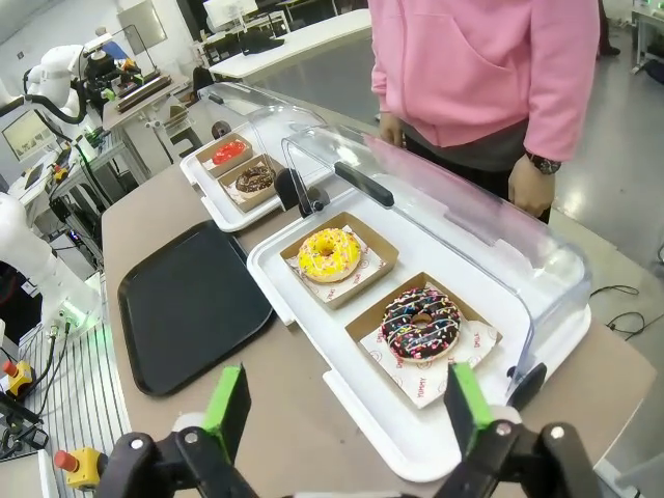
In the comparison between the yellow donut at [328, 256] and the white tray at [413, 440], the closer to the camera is the white tray.
